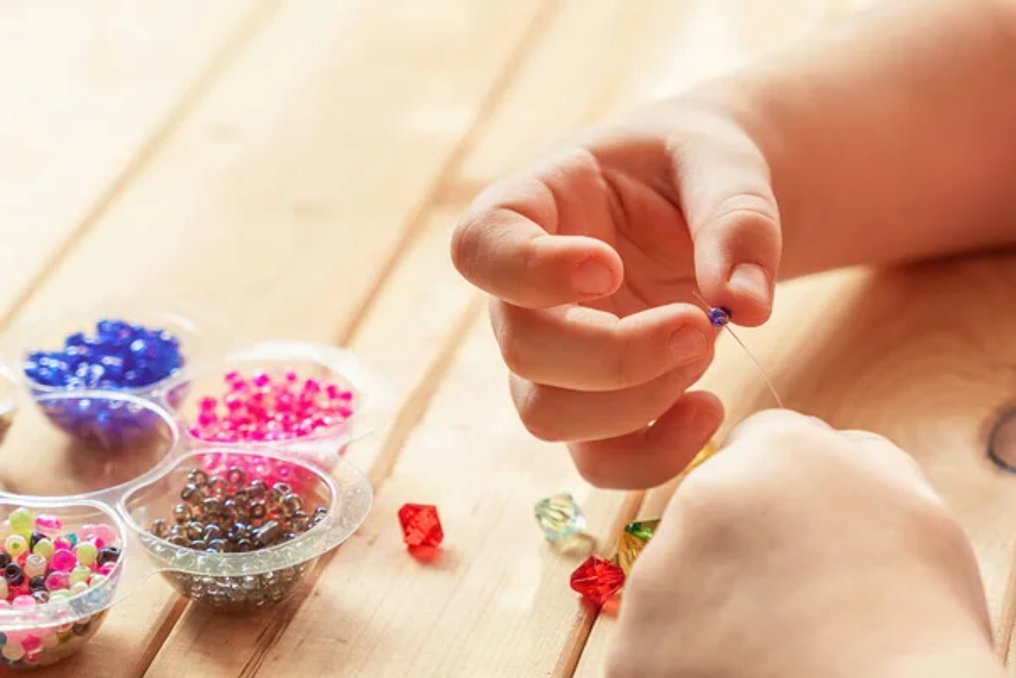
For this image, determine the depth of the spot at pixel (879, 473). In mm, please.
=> 391 mm from the camera.
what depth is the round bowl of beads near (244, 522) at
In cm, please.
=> It's roughly 44.2 cm from the lens.
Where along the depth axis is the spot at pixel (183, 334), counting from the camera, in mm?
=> Estimated at 512 mm.
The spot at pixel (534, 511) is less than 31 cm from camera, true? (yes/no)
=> no
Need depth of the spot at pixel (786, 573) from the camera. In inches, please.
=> Approximately 15.0 in.
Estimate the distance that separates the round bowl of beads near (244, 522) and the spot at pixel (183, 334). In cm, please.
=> Somewhere around 8.1 cm.
